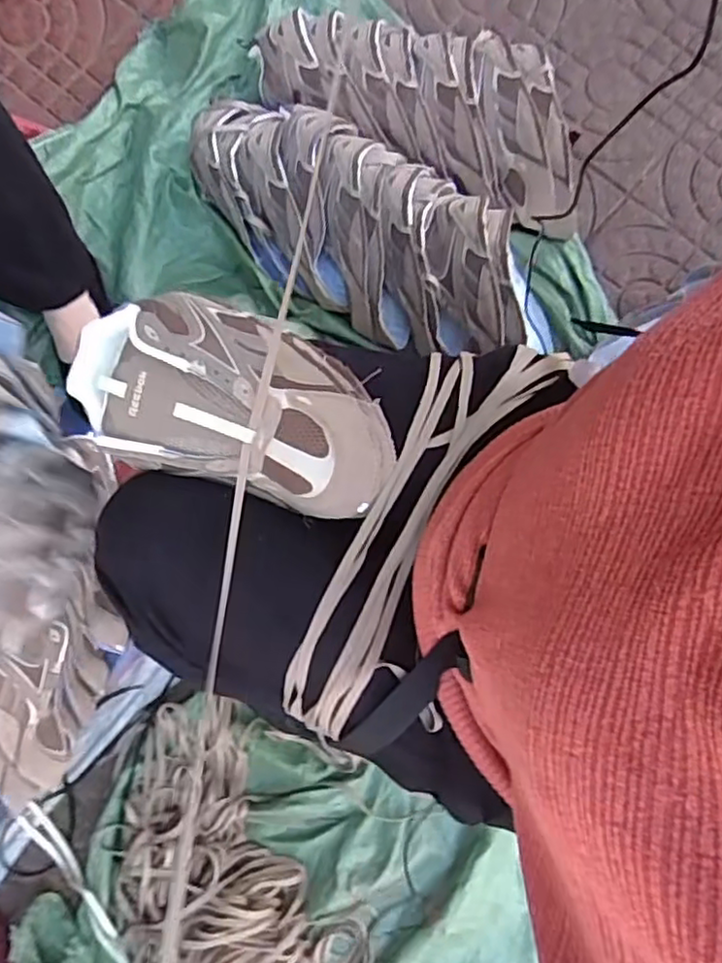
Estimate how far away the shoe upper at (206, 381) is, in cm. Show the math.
Opposite edges: (71, 365), (396, 458)
Physical size ≈ 26.1 cm
Size in the image = √((396 − 71)² + (458 − 365)²) = 338 px
Focal length ≈ 660 px
Depth = focal length × physical size ÷ size in the image = 660 × 26.1 ÷ 338 = 51.0 cm
